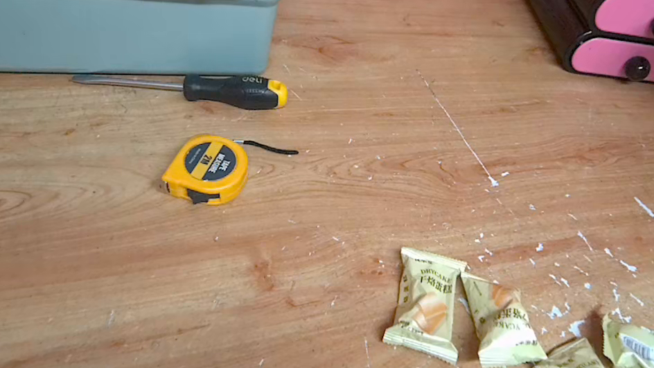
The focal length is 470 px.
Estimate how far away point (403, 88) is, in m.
0.537
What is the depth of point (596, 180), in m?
0.505
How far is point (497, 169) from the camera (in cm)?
48.3
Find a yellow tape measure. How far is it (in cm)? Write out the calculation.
Pixel: (210, 165)
Endpoints: (223, 203), (233, 140)
Span in pixels = sqrt((233 - 223)^2 + (203 - 140)^2) = 64 px
Physical span ≈ 5.5 cm
Distance from the camera = focal length * physical span / span in pixels = 470 * 5.5 / 64 = 40.4 cm
